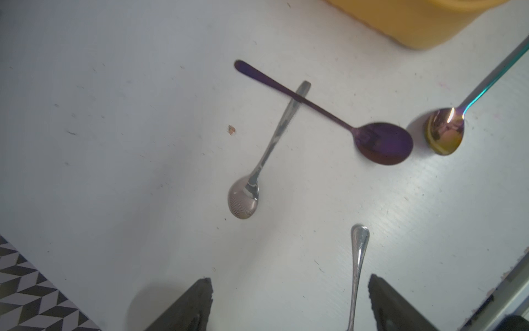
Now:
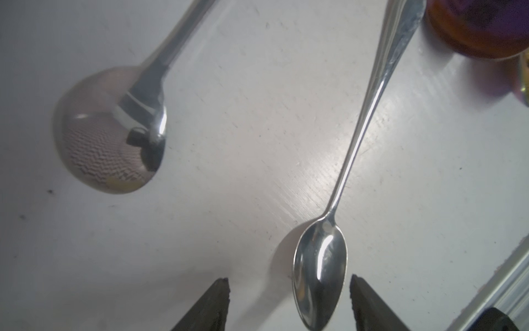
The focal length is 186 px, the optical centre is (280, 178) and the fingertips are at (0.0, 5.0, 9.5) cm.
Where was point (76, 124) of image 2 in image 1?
[233, 195]
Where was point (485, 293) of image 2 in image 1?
[501, 299]
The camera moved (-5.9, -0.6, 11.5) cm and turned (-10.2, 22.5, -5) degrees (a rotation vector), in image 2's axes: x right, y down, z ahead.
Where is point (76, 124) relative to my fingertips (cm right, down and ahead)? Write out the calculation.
In image 1: (233, 195)
Lens distortion: small
Without the rotation = (233, 195) rotated by (10.2, -22.5, 5) degrees = (141, 153)
Disparity in x = 141 - 76 = 65 px
Pixels from centre = 141 - 280 = -139 px
Depth = (focal length · move right - pixels from centre · move ahead) / disparity = (186 · (-5.9) - (-139) · 11.5) / 65 = (-1097.4 - (-1598.5)) / 65 = 501.1 / 65 = 7.7 cm
Right of the camera = (x - centre x) · depth / focal length = (76 - 280) · 7.7 / 186 = -8.4 cm
Down from the camera = (y - centre y) · depth / focal length = (124 - 178) · 7.7 / 186 = -2.2 cm
Offset = (right, down, depth) - fingertips = (-8.4, -2.2, 7.7) - (0.0, 5.0, 9.5) = (-8.4, -7.2, -1.8) cm
If I closed now, would that point be between the fingertips? no
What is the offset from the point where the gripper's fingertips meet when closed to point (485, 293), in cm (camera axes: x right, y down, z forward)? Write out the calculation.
In image 1: (501, 299)
Lens distortion: small
Without the rotation = (501, 299) rotated by (10.2, -22.5, 5) degrees = (361, 242)
Disparity in x = 361 - 485 = -124 px
Pixels from centre = 361 - 280 = 81 px
Depth = (focal length · move right - pixels from centre · move ahead) / disparity = (186 · (-5.9) - 81 · 11.5) / (-124) = (-1097.4 - 931.5) / (-124) = -2028.9 / (-124) = 16.4 cm
Right of the camera ≈ 18.3 cm
Down from the camera ≈ 9.6 cm
Offset = (right, down, depth) - fingertips = (18.3, 9.6, 16.4) - (0.0, 5.0, 9.5) = (18.3, 4.6, 6.9) cm
If I closed now, would that point be between the fingertips? no
